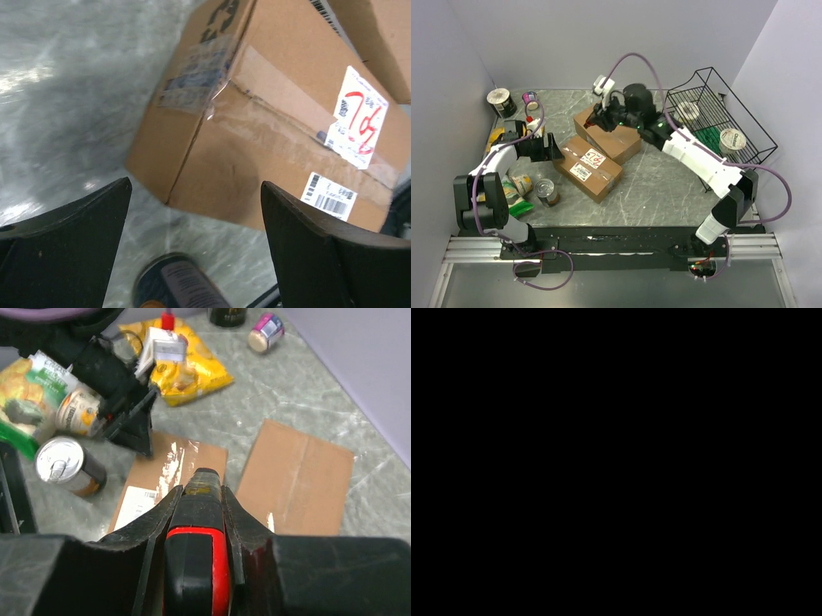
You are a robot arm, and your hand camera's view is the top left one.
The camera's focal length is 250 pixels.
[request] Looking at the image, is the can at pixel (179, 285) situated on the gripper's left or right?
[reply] left
